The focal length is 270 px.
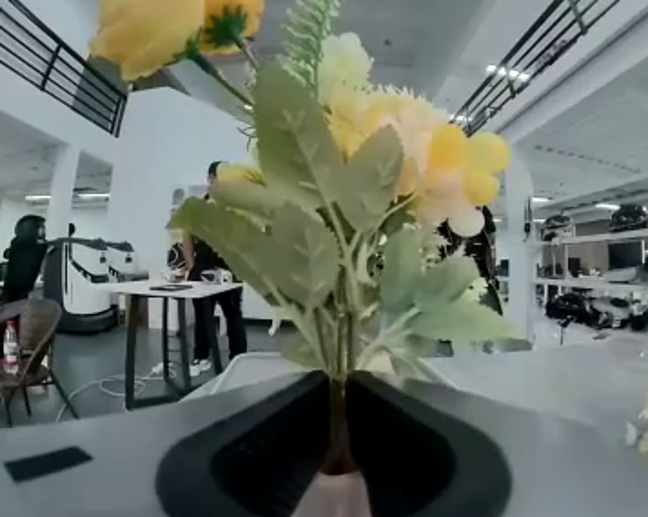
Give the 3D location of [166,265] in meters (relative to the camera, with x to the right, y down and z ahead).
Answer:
(-2.100, 0.120, 3.439)

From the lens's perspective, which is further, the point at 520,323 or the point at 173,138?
the point at 173,138

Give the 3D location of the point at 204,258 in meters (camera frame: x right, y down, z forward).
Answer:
(-0.832, 0.008, 1.849)

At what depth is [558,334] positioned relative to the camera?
7.867ft

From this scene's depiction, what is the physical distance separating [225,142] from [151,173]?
1171mm

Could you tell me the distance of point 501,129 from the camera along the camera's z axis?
2.740 meters

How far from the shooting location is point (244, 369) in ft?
1.380

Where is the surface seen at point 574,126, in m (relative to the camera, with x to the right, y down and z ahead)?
(2.631, -1.359, 2.034)

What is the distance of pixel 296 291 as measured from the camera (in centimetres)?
10.5

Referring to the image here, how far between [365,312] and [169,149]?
425.3cm

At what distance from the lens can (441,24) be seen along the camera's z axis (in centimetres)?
326.1

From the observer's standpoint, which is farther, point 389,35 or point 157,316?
point 389,35

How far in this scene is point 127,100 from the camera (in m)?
3.488

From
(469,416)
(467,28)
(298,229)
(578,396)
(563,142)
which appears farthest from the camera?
(467,28)

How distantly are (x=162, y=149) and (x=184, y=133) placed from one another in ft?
1.281

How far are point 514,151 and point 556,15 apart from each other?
1.642 meters

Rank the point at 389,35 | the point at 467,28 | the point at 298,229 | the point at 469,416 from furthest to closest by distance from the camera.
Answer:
the point at 389,35
the point at 467,28
the point at 298,229
the point at 469,416

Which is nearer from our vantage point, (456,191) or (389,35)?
(456,191)

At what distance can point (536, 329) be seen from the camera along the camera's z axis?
2508 millimetres

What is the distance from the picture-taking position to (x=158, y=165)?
3435 mm

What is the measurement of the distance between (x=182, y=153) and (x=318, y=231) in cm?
410.0

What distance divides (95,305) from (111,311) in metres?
0.269

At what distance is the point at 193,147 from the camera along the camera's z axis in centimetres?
341.0
